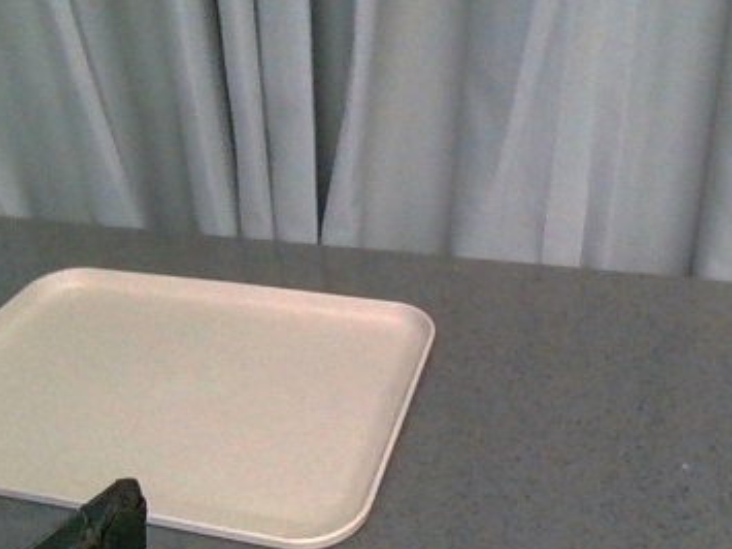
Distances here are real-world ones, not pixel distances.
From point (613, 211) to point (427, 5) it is 20 cm.
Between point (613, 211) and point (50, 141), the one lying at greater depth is point (50, 141).
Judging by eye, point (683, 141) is 59 cm from the camera.
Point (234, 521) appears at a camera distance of 42 cm.
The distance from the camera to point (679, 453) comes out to 45 cm.
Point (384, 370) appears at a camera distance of 53 cm.
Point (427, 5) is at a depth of 58 cm.
